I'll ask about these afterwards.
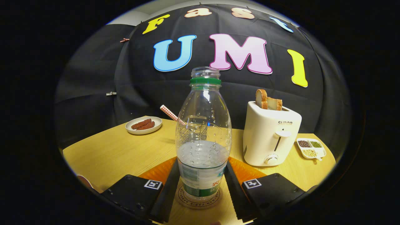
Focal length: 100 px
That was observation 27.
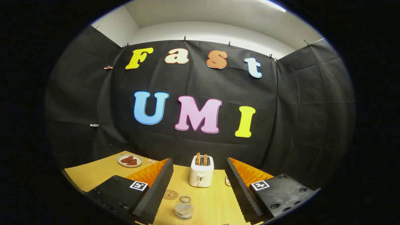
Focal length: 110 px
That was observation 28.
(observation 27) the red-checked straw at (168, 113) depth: 9.7 inches
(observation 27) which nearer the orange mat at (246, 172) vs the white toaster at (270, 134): the orange mat
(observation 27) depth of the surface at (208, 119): 3.5 inches
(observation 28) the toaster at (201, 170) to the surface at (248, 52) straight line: 51.4 inches
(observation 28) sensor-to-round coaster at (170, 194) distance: 14.0 inches
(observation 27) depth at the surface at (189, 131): 3.6 inches
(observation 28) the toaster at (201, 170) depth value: 18.0 inches
